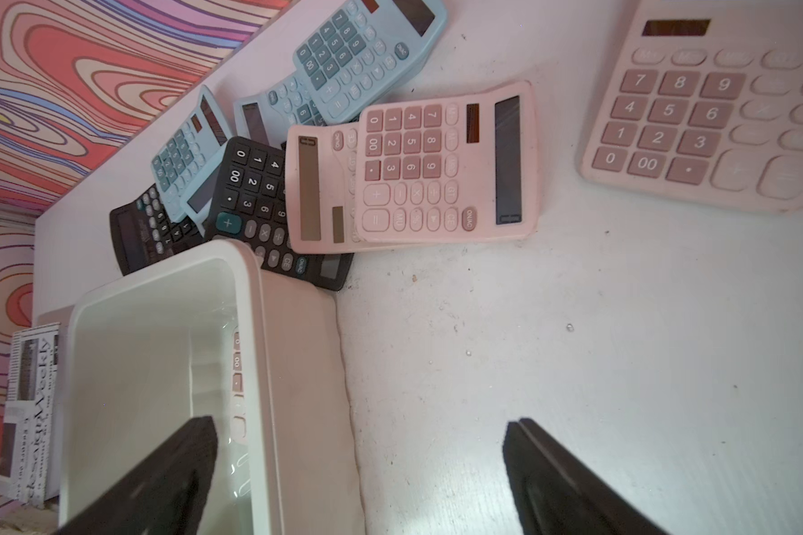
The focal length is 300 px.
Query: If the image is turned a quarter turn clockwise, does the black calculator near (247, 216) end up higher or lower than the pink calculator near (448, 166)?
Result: higher
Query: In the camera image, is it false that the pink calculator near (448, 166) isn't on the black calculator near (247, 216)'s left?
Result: no
